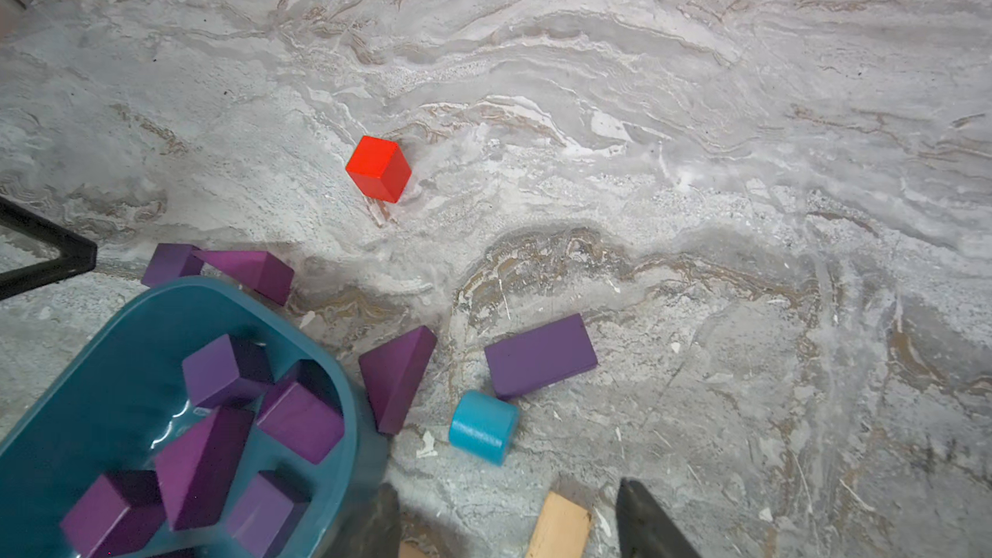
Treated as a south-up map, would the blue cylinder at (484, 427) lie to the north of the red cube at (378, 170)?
Yes

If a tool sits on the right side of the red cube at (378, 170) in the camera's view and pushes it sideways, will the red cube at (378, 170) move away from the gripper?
Yes

